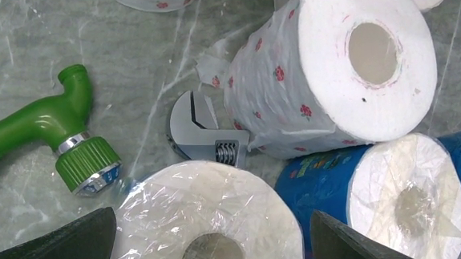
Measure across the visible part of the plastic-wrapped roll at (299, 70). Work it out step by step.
Real size ~ 14.7 cm
Edge pixels: (227, 83), (433, 46)
Size in the image = sqrt((433 - 227)**2 + (83 - 46)**2) = 209 px
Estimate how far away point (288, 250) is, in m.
0.195
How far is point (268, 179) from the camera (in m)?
0.310
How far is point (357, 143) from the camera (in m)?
0.219
